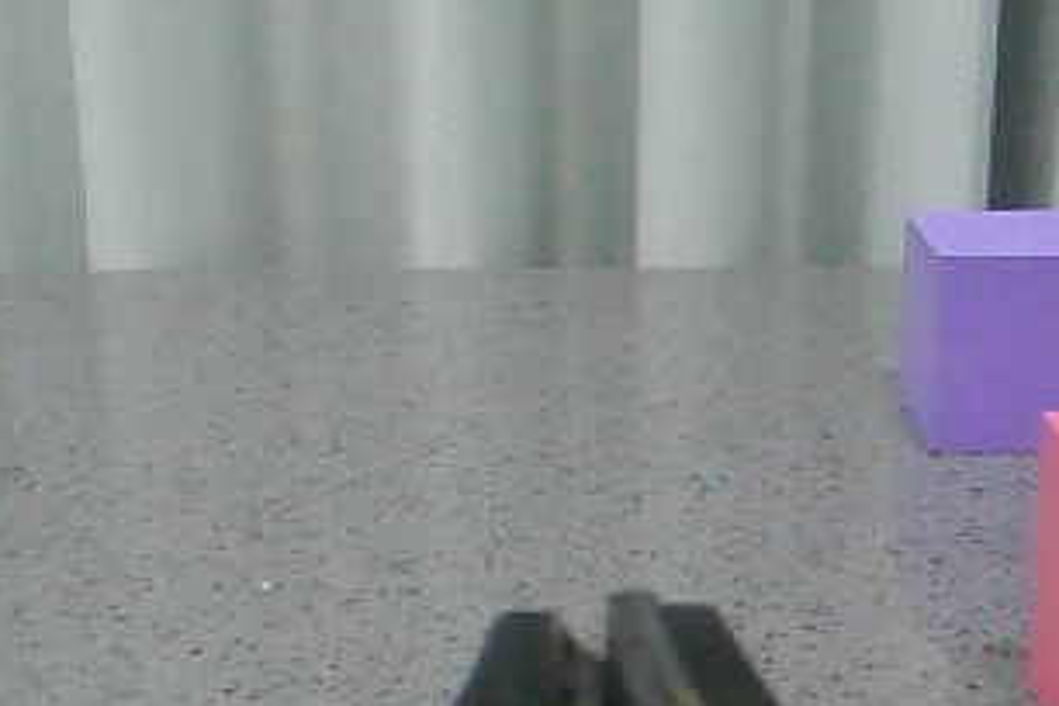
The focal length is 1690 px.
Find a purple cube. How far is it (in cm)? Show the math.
Location: (1029, 306)
Edges: (1029, 212), (1029, 451)
Size in the image = 451 - 212 = 239 px
Actual size: about 7.3 cm
Depth = focal length * actual size / size in the image = 1690 * 7.3 / 239 = 51.6 cm
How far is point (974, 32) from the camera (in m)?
0.694
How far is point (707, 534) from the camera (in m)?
0.441
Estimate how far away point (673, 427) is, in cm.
52.1
